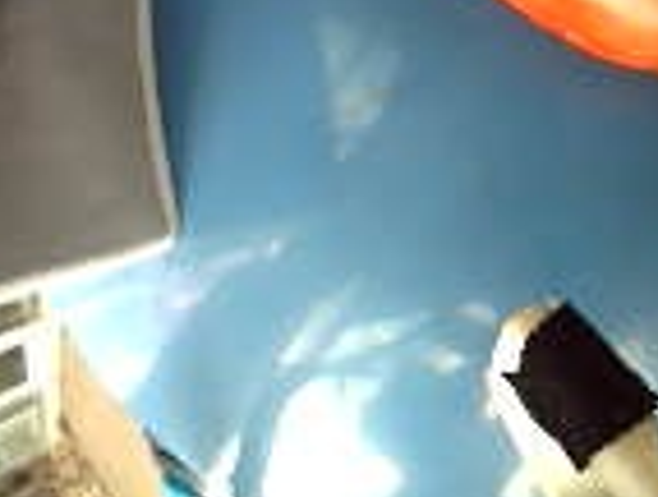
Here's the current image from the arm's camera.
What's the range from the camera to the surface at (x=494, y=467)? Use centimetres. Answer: 10.0
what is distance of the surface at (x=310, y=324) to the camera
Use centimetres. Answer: 13.2
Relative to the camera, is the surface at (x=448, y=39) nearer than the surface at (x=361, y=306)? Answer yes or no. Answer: Yes.
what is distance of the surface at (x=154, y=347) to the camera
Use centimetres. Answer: 19.8
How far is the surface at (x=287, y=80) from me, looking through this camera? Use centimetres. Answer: 12.0
